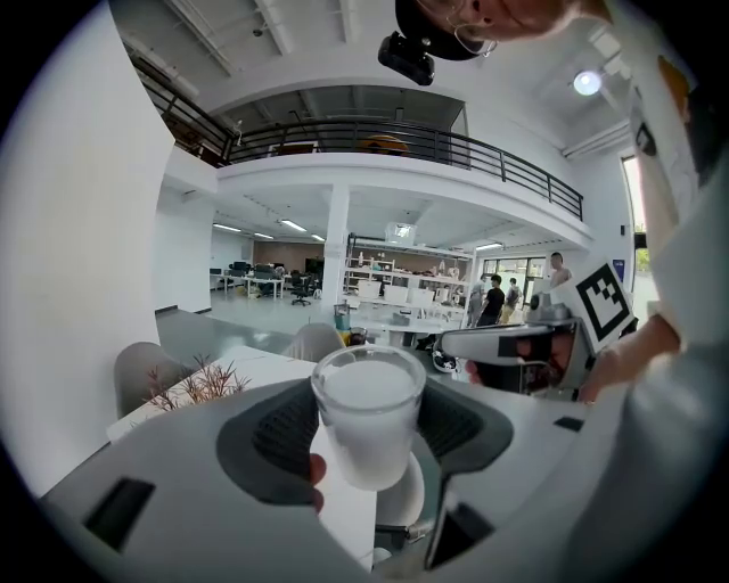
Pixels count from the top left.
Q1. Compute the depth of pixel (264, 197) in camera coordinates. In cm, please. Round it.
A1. It's about 306 centimeters away.

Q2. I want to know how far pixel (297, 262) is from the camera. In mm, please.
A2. 5860 millimeters or so.

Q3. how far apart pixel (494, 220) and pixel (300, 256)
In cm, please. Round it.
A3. ~575 centimeters

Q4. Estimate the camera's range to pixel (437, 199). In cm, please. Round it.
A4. It's about 231 centimeters away.

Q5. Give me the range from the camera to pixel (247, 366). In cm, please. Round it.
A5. Close to 62 centimeters.

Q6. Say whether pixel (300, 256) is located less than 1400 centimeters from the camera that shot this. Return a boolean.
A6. true

